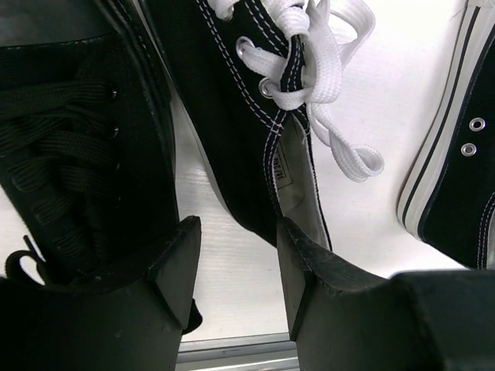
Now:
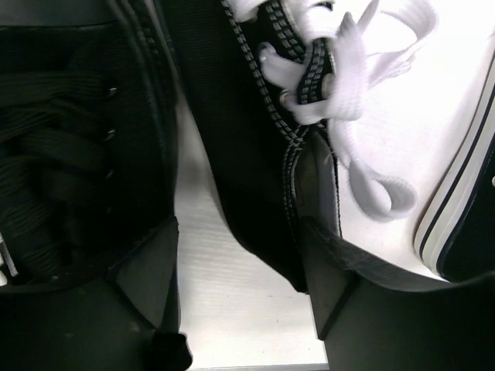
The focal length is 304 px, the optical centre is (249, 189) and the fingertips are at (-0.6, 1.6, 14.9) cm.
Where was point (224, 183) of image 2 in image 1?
[218, 168]
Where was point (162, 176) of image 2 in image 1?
[163, 165]
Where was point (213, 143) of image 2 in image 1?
[205, 133]
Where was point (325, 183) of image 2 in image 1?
[305, 162]
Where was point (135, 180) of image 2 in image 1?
[140, 170]
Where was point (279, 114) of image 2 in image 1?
[258, 105]
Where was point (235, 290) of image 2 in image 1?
[236, 266]
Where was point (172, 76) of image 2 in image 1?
[164, 76]
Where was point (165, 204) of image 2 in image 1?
[168, 189]
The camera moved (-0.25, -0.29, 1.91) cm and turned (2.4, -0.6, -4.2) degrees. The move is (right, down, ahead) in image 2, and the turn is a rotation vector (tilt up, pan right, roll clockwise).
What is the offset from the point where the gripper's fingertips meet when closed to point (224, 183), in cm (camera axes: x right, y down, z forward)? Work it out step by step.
Same point in image 1: (218, 168)
Lens distortion: small
Corrected for the turn = (218, 168) rotated by (-2.4, 0.6, 4.2) degrees = (222, 179)
Parallax in y = 179 - 183 = -4 px, too small to triangulate
Depth by eye: about 14.9 cm
Right of the camera = (x - centre x) * depth / focal length = (224 - 249) * 14.9 / 304 = -1.2 cm
Down from the camera = (y - centre y) * depth / focal length = (183 - 189) * 14.9 / 304 = -0.3 cm
Offset = (right, down, depth) - fingertips = (-1.2, -0.3, 14.9) - (-0.6, 1.6, 14.9) = (-0.6, -1.9, 0.0) cm
Is that point where the fingertips would close? maybe
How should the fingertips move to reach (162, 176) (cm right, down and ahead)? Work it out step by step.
Same point in image 1: (163, 165)
Lens distortion: small
Corrected for the turn = (163, 165) rotated by (-2.4, 0.6, 4.2) degrees = (168, 172)
Parallax in x = 168 - 162 = 6 px, too small to triangulate
Depth by eye: about 14.2 cm
Right of the camera = (x - centre x) * depth / focal length = (162 - 249) * 14.2 / 304 = -4.1 cm
Down from the camera = (y - centre y) * depth / focal length = (176 - 189) * 14.2 / 304 = -0.6 cm
Offset = (right, down, depth) - fingertips = (-4.1, -0.6, 14.2) - (-0.6, 1.6, 14.9) = (-3.5, -2.2, -0.7) cm
Is that point where the fingertips would close? no
